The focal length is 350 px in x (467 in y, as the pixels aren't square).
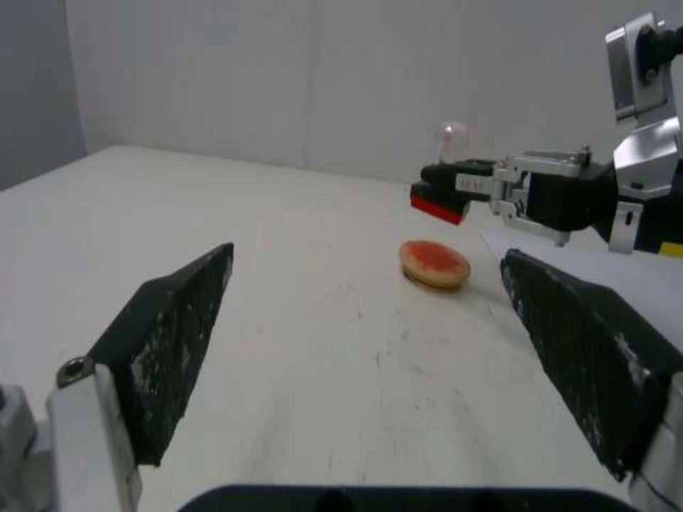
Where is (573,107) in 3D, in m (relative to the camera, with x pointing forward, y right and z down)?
(0.541, 0.365, -0.176)

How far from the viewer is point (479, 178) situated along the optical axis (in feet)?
1.030

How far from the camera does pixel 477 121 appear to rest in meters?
0.572

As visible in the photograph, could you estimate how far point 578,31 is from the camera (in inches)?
20.13

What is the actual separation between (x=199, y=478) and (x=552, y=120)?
1.990 feet

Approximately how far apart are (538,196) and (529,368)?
107mm

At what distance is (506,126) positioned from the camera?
0.565 meters

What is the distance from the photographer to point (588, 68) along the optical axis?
52.3cm

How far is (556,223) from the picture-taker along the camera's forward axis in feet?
0.935

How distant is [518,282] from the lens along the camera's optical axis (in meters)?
0.122

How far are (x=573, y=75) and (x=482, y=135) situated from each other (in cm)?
14.3

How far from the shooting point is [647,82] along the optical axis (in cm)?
25.9

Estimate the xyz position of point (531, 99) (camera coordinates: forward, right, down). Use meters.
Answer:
(0.547, 0.301, -0.186)
